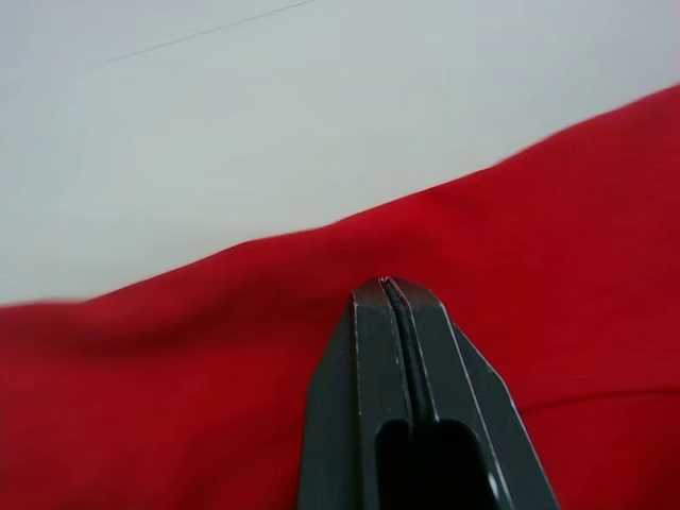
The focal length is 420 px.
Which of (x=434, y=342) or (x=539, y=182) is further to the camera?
(x=539, y=182)

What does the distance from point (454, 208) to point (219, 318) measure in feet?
0.205

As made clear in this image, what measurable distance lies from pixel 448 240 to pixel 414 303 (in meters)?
0.032

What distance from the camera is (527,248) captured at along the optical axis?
0.322 ft

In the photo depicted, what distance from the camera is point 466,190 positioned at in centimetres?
10.9

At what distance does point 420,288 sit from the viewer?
8.0 cm

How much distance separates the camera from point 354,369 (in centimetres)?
6.3

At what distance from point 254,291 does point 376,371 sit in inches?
1.65

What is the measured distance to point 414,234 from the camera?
10.1cm

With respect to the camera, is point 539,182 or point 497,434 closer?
point 497,434

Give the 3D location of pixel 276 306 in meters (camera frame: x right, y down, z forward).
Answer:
(-0.014, 0.012, 0.093)

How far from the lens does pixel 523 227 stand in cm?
10.1

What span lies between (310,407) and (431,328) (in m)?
0.023

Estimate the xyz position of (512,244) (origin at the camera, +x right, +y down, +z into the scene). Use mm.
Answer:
(41, -2, 99)

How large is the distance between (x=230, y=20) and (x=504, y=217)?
0.237m

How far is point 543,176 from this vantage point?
10.8 cm

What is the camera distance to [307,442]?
56 mm

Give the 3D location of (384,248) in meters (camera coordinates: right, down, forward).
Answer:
(0.010, -0.001, 0.100)

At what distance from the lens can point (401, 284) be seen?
8.2cm
